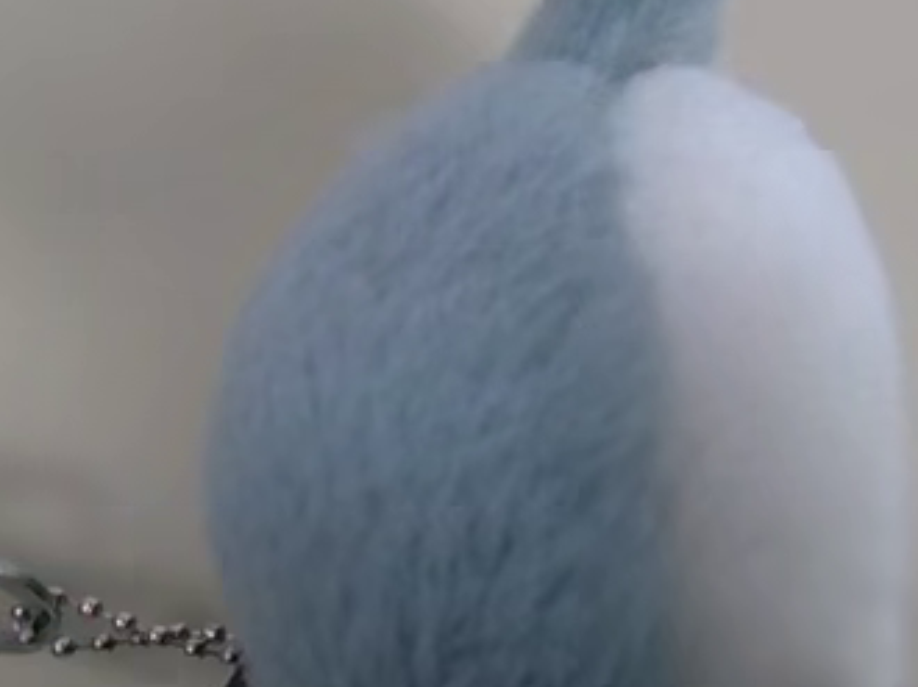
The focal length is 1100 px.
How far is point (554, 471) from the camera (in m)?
0.055
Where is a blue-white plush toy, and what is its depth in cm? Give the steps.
Position in the image: (557, 454)
Edge pixels: (212, 459), (902, 452)
Apparent span = √((902 - 212)² + (459 - 452)²) = 690 px
Physical span ≈ 3.8 cm
Depth = focal length · physical span / apparent span = 1100 · 3.8 / 690 = 6.1 cm
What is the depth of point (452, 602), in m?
0.056
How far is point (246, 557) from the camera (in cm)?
6.1
